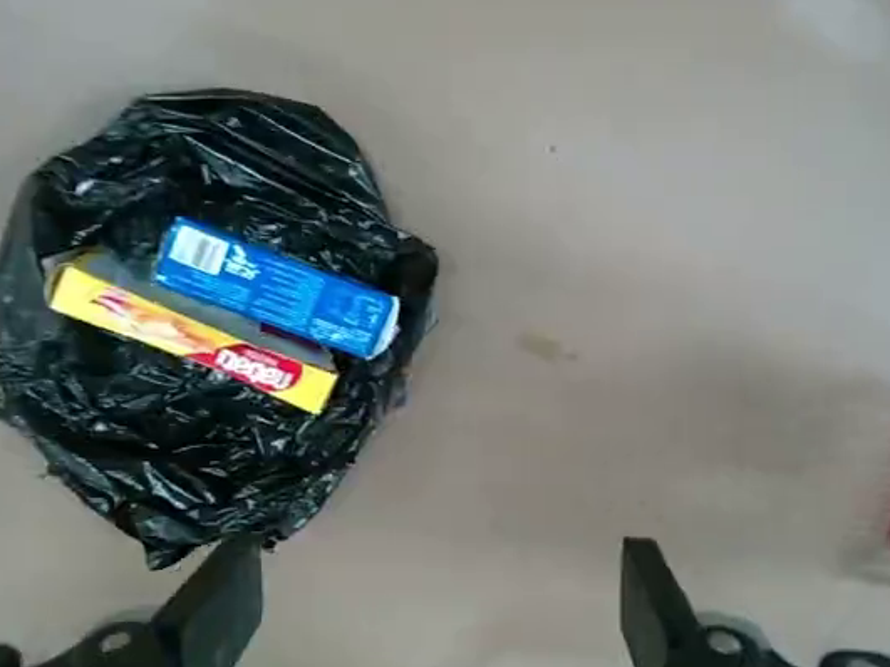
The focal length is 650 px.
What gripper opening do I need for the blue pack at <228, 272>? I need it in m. 0.055 meters
